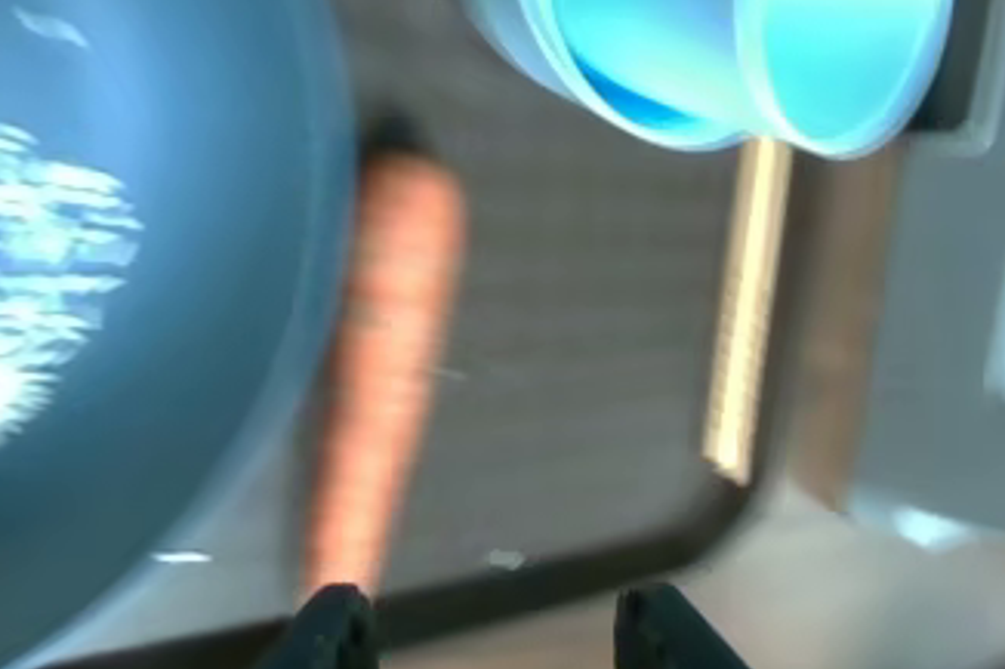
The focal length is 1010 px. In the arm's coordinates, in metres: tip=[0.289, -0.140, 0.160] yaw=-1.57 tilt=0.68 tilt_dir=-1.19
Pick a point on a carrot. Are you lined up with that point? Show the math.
Carrot: at (411, 226)
Going straight down, the gripper lands at: (55, 293)
Offset right in the picture ~ 0.080 m
Offset up in the picture ~ 0.011 m
Picture right, in the arm's axes = (cos(yaw), sin(yaw)) = (cos(-1.57), sin(-1.57)) = (0.001, -1.000)
Picture up, in the arm's axes = (-sin(yaw), cos(yaw)) = (1.000, 0.001)
Move = offset right * picture right + offset up * picture up = 0.080 * (0.001, -1.000) + 0.011 * (1.000, 0.001) = (0.011, -0.080) m
Target = tip + move = (0.289, -0.140) + (0.011, -0.080) = (0.300, -0.220) m
Length of the move = sqrt(0.011**2 + (-0.080)**2) = 0.081 m
Lined up (within 0.02 m)? 0.081 >= 0.02, so no
